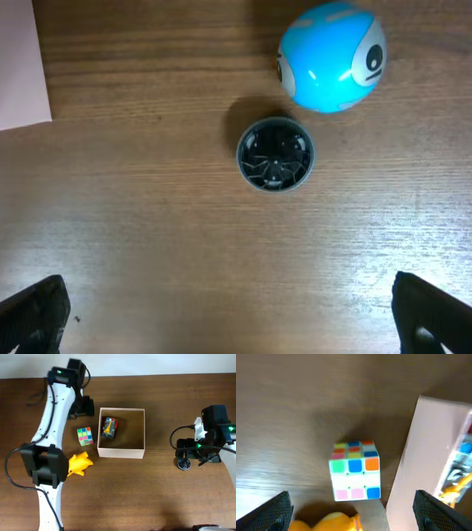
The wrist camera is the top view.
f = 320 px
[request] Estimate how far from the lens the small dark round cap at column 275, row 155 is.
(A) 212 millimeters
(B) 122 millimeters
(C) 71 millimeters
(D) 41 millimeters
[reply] A
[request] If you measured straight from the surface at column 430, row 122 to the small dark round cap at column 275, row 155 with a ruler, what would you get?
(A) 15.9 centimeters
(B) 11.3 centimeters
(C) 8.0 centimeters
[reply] B
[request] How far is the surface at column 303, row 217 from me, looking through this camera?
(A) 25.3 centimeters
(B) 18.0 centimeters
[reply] A
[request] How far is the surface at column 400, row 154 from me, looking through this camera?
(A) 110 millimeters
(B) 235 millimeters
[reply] B
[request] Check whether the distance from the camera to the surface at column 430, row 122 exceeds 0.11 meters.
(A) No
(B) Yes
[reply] B
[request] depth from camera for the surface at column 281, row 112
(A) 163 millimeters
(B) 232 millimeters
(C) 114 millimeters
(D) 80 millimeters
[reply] B
